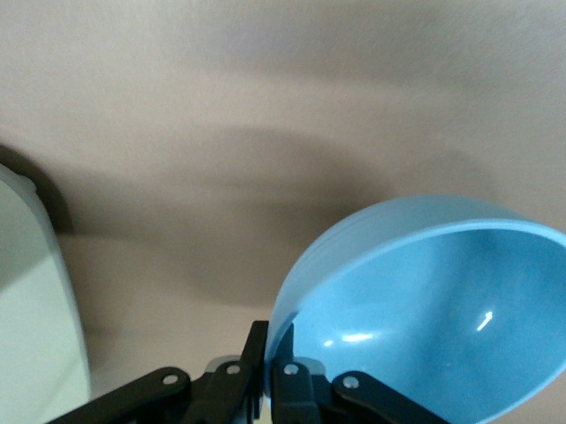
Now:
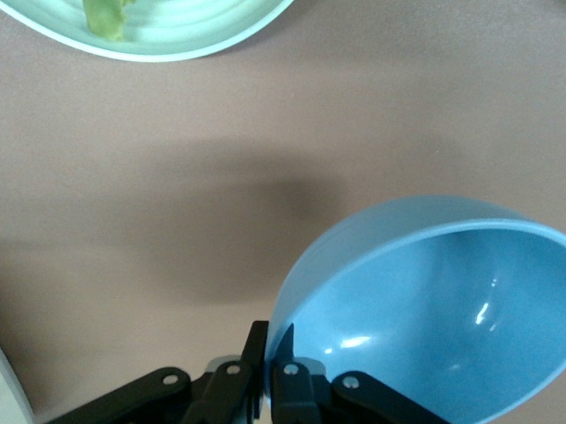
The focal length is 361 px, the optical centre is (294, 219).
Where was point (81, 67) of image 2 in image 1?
out of view
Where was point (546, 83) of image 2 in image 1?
out of view
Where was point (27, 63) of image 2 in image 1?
out of view
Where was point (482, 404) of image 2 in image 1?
moved
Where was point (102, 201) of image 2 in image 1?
[231, 149]
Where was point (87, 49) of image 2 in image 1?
out of view
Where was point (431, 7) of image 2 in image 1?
out of view
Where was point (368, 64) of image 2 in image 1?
out of view
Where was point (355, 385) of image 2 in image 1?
on the gripper
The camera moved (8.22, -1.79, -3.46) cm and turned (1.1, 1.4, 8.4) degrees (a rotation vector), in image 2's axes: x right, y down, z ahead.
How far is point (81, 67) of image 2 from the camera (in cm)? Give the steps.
Match in image 1: out of view, so can't triangulate
Depth ≈ 19.7 cm
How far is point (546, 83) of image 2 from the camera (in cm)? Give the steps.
Match in image 1: out of view, so can't triangulate
Depth ≈ 22.8 cm
